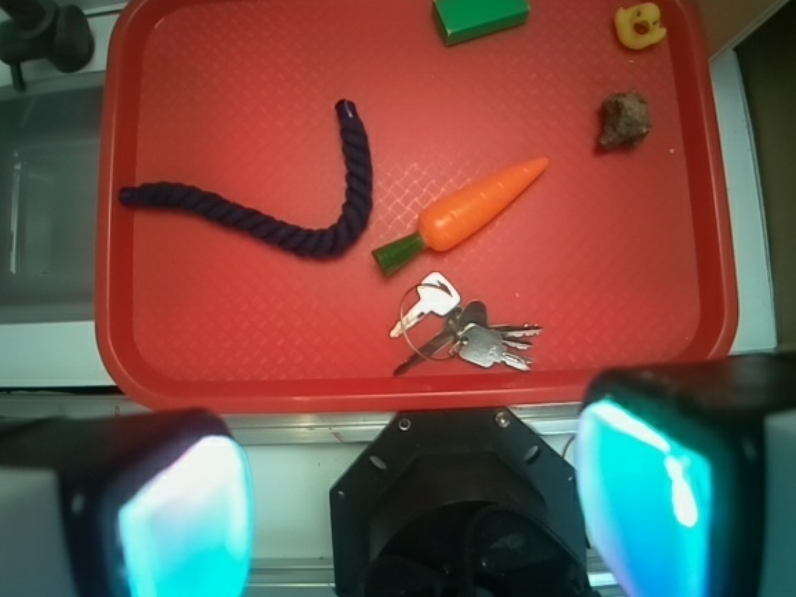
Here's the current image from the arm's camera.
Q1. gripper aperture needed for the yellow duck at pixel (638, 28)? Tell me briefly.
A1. It's about 3.0 centimeters across.

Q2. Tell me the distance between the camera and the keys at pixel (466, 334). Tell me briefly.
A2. Close to 28.7 centimeters.

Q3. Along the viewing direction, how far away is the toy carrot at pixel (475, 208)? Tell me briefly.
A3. Its depth is about 28.3 centimeters.

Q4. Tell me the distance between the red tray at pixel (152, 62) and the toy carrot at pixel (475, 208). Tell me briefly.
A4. I'd say 25.4 centimeters.

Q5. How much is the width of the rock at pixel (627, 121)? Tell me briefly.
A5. It's about 3.2 centimeters across.

